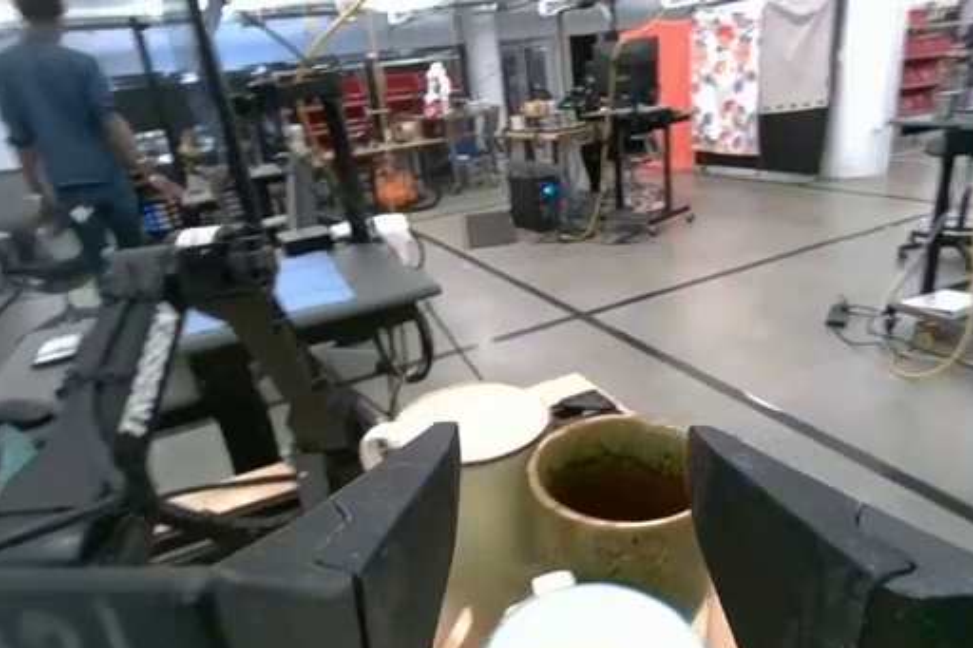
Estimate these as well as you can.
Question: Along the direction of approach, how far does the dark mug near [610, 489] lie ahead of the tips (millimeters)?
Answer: 216mm

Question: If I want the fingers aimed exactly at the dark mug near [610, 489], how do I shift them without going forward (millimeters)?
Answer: 43mm to the right and 153mm down

